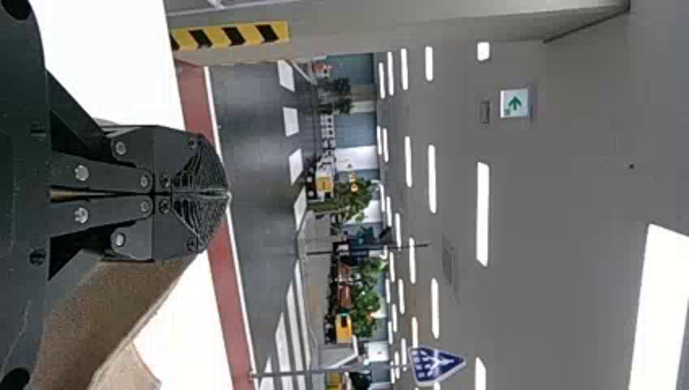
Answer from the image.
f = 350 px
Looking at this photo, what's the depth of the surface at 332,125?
It's about 11.17 m away.
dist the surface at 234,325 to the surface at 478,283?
Roughly 3.15 m.
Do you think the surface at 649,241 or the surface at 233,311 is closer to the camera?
The surface at 649,241, by the look of it.
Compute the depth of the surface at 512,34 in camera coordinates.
2.42 m, roughly.
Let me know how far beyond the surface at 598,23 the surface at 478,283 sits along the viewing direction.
Looks like 2.51 m.
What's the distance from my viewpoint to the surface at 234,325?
Close to 3.19 m.
